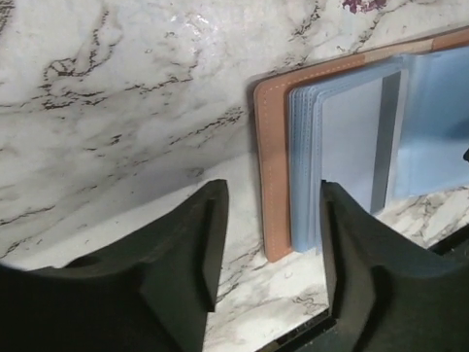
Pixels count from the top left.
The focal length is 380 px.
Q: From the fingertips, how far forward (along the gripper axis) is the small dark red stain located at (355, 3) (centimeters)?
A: Still 6.9 cm.
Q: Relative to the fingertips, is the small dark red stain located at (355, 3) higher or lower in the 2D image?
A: The small dark red stain located at (355, 3) is higher in the 2D image.
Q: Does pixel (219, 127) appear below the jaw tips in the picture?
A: No.
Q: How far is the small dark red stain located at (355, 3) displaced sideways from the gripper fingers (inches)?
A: It comes to 1.4 in right.
